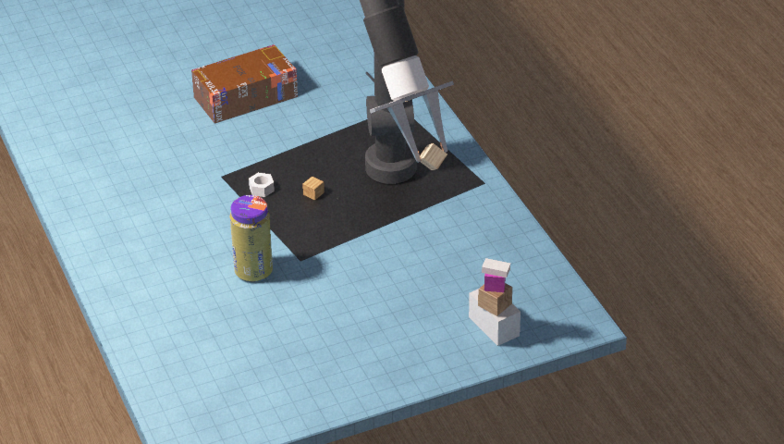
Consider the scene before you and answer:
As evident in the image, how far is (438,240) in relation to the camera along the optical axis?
3.313m

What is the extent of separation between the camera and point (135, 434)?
14.076ft

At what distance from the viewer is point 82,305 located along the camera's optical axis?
125.95 inches

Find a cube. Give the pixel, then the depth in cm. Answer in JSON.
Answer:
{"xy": [313, 188], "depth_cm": 338.2}

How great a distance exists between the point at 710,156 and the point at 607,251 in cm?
46.6

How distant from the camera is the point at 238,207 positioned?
3165 mm

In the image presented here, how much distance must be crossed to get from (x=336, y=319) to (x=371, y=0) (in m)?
0.577

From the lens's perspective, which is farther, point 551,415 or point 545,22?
point 545,22

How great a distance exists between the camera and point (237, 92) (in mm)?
3553

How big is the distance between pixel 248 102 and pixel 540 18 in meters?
2.079

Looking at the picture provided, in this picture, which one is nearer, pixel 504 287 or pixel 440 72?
pixel 504 287

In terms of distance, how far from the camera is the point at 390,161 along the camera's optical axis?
3.417m

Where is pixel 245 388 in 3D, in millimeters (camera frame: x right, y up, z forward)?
(-225, -256, 3045)

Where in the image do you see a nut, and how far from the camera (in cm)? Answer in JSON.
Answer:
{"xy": [261, 184], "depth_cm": 343.1}

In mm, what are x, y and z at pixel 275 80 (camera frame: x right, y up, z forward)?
(-210, 256, 3581)

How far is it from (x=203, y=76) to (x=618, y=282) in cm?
144.4

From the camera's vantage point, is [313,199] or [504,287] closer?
[504,287]

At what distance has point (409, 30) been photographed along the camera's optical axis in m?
2.850

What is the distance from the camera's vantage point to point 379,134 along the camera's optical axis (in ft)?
11.081
